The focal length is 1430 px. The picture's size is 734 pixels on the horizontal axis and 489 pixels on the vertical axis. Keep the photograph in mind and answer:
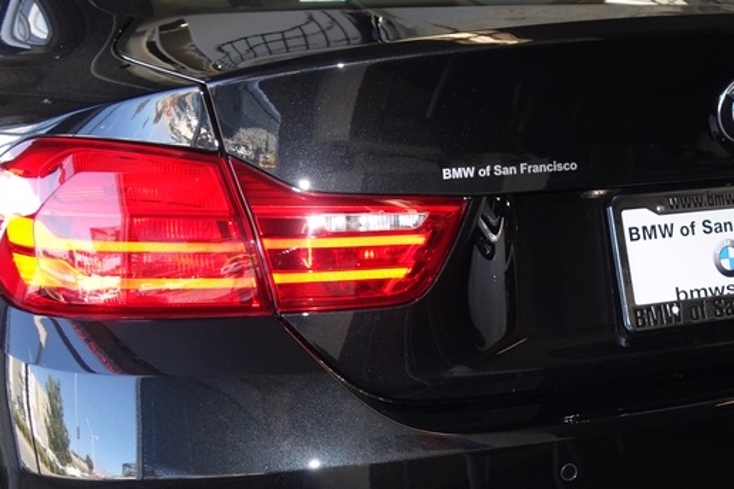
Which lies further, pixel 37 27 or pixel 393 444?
pixel 37 27

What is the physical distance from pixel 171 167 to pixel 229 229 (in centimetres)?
9

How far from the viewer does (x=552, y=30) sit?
1590 millimetres

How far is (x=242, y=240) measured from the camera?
57.1 inches

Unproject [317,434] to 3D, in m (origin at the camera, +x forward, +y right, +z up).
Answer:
(1.43, -0.05, -0.19)

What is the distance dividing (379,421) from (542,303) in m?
0.22

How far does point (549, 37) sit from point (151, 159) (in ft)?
1.45

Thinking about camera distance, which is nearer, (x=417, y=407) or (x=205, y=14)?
(x=417, y=407)

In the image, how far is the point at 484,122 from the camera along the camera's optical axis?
1.48 metres

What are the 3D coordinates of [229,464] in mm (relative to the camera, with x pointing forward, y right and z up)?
(1428, -133, -216)

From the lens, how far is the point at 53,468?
4.85ft

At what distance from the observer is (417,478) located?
4.72 ft

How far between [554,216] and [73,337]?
502 millimetres

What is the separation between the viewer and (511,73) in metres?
1.51

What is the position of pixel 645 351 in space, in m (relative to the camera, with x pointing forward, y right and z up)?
(1.54, 0.30, -0.12)

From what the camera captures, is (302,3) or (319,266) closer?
(319,266)

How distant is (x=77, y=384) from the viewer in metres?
1.46

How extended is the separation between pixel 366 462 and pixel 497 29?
1.70 feet

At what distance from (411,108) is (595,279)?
10.6 inches

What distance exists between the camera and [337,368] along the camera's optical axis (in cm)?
145

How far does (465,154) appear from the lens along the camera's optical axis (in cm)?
147
